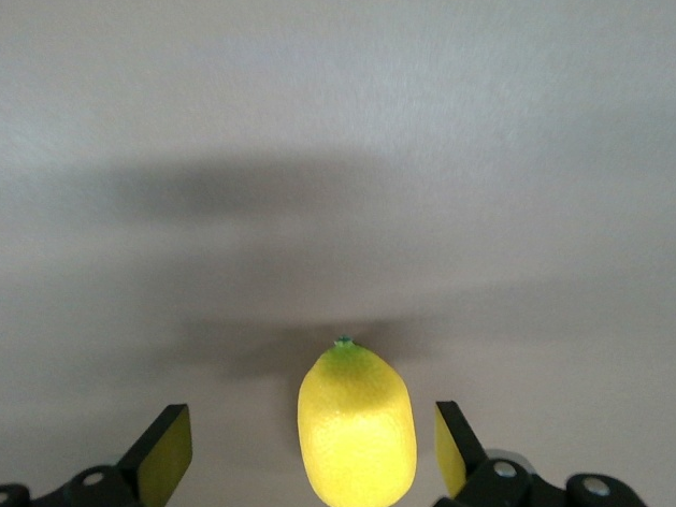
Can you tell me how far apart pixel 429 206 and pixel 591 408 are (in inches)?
6.32

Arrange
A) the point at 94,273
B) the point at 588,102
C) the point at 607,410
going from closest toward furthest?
the point at 588,102
the point at 94,273
the point at 607,410

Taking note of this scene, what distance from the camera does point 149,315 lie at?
0.755ft

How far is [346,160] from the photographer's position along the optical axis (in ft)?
0.688

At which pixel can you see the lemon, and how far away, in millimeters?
(354, 440), 188 millimeters

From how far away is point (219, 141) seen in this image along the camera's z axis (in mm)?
207

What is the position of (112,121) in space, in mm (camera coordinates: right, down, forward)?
(-111, -65, 205)

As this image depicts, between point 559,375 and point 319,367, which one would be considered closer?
point 319,367

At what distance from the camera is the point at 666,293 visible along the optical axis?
228 millimetres

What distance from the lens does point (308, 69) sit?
199 millimetres

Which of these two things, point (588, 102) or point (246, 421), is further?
point (246, 421)

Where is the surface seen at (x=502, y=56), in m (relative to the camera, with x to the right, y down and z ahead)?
(0.079, -0.094, 0.197)

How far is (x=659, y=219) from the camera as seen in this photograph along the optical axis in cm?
21.7

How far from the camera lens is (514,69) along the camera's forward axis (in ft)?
0.652

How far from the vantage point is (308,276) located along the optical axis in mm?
225

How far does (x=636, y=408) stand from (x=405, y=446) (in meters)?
0.156

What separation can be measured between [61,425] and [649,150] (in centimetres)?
36.2

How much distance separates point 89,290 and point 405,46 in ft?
0.680
